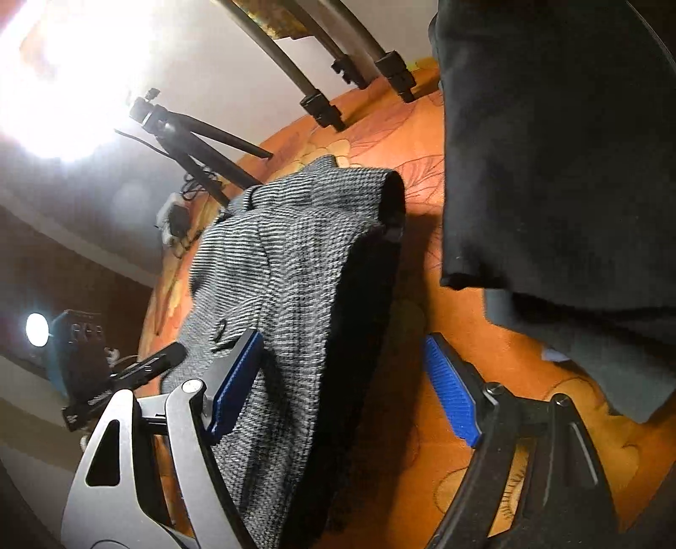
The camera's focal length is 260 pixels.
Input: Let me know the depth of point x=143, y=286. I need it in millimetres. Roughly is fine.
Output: 1365
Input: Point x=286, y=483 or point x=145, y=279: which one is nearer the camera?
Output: point x=286, y=483
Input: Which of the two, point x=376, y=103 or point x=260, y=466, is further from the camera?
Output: point x=376, y=103
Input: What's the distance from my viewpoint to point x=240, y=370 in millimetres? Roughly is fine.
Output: 88
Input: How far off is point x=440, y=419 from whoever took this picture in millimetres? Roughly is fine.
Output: 102
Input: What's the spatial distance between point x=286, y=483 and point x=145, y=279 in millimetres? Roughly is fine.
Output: 1777
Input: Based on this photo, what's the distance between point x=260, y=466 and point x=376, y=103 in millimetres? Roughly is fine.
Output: 311
